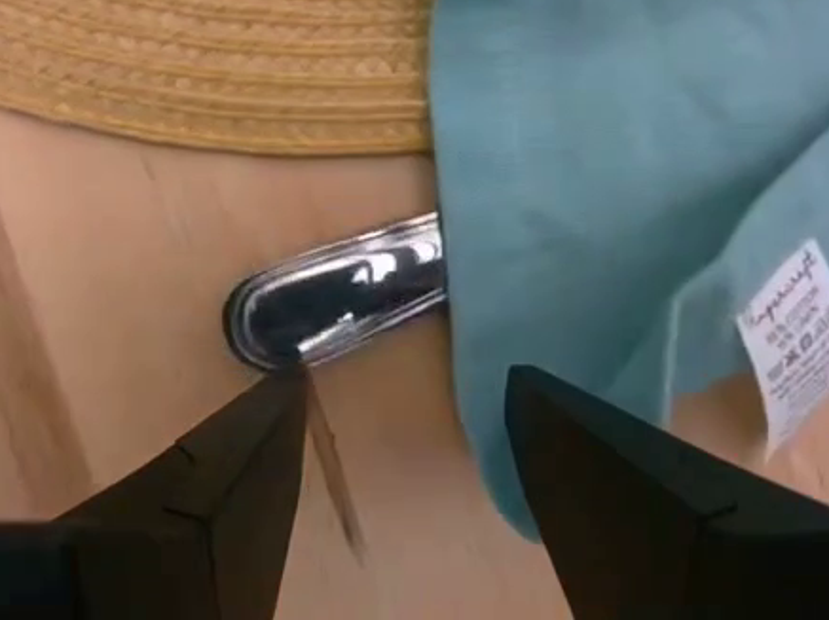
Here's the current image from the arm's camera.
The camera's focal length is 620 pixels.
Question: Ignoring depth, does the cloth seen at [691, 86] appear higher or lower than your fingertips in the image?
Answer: higher

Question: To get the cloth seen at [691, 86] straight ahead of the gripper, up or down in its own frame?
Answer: up

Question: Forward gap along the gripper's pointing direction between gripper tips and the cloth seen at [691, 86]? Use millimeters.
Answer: 27

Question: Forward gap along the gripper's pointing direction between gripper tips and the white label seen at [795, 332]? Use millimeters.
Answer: 10

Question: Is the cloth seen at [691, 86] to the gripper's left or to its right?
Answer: right

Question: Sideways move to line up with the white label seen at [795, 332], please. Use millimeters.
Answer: right by 75

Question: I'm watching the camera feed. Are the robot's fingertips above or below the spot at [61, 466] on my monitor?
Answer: above

